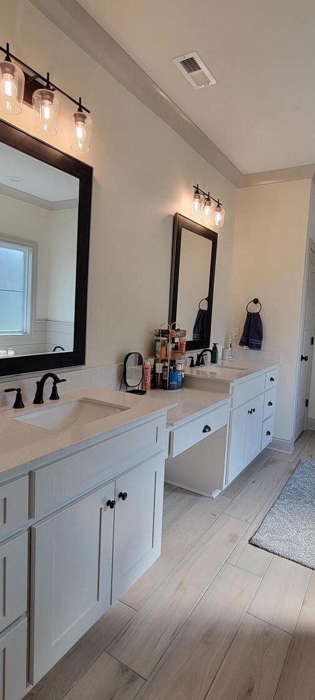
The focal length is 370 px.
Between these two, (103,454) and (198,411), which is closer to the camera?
(103,454)

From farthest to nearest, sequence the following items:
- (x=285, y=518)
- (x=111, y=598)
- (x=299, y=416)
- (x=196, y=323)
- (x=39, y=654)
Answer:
1. (x=299, y=416)
2. (x=196, y=323)
3. (x=285, y=518)
4. (x=111, y=598)
5. (x=39, y=654)

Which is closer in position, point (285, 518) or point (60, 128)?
point (60, 128)

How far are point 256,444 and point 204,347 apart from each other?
36.4 inches

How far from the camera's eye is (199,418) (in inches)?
82.9

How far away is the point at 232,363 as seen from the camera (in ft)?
11.0

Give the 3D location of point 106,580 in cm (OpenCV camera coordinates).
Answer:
(-20, 90, 148)

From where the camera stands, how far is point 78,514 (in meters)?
1.28

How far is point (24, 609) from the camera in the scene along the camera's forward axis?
3.70ft

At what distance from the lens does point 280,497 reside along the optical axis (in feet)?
8.89

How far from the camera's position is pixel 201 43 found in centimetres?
183

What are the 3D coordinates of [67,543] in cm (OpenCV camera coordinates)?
(-30, 64, 125)

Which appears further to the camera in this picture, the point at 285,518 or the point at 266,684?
the point at 285,518

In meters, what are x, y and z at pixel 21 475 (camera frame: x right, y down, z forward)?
(-0.38, 0.35, 1.06)

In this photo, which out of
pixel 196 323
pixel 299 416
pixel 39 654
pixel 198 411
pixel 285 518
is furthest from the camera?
pixel 299 416

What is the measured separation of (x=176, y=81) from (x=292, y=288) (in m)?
2.01

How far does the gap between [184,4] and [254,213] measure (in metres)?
2.18

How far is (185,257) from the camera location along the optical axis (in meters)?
2.83

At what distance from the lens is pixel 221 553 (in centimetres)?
206

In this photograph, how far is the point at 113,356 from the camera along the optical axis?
2.18 m

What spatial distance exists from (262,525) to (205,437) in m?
0.67

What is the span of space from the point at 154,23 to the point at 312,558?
2.82 m

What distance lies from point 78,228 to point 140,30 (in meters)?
0.98
